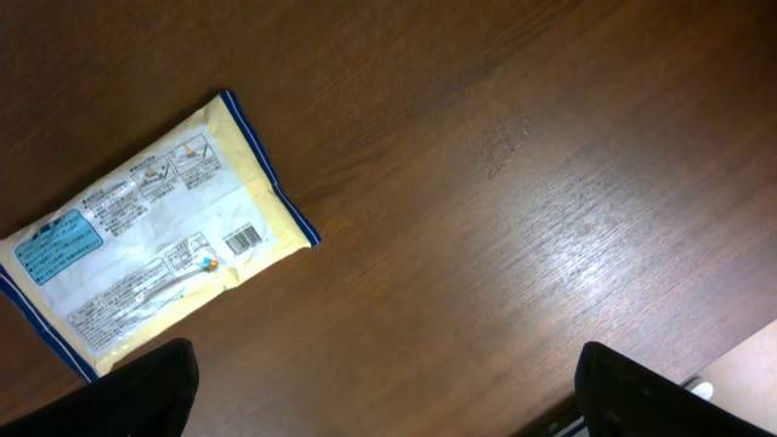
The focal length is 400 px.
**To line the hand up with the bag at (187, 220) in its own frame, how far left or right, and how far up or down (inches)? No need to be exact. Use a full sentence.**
In gripper coordinates, pointing the fingers straight at the bag at (187, 220) calls for a shift of 6 in to the left and 2 in down.

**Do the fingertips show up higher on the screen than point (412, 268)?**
No.

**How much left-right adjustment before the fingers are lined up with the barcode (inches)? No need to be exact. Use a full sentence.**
The TCP must translate sideways to align with the barcode, by 4 in to the left.

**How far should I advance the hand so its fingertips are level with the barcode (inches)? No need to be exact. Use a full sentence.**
Depth-wise, along the approach, the barcode lies in front of the fingers by 8 in.

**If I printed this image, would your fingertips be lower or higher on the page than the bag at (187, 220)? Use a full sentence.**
In the image, the fingertips appear lower than the bag at (187, 220).

